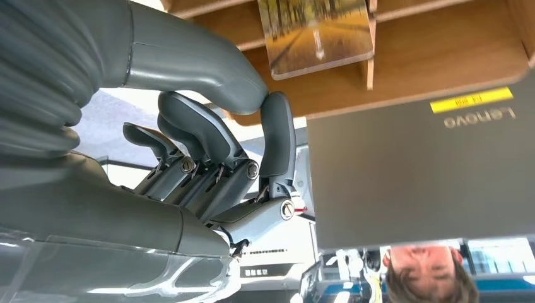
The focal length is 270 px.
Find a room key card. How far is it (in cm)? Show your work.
Pixel: (315, 31)
Endpoints: (265, 41), (372, 20)
Apparent size = sqrt((372 - 265)**2 + (41 - 20)**2) = 109 px
Real size ~ 6.1 cm
Depth = focal length * real size / apparent size = 270 * 6.1 / 109 = 15.1 cm
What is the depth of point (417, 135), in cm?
29.6
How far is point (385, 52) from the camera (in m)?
0.19
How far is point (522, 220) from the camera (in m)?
0.23
